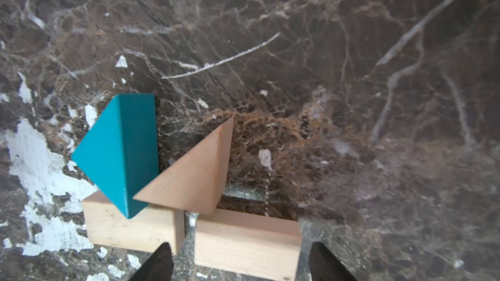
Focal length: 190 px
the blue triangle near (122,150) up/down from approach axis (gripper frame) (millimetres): up by 45
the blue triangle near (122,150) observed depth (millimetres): 91
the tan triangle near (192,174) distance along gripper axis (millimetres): 11
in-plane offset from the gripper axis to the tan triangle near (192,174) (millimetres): left by 22, up by 37
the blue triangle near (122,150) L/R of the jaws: left
